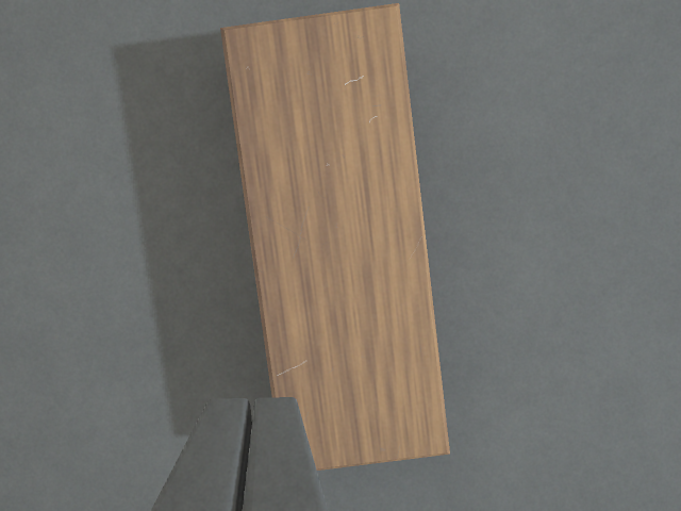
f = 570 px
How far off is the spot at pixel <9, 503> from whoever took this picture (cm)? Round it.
21 cm

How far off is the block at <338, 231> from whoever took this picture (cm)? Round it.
17 cm

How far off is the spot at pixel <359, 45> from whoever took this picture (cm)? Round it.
17 cm

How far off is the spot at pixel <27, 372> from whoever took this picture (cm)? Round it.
20 cm

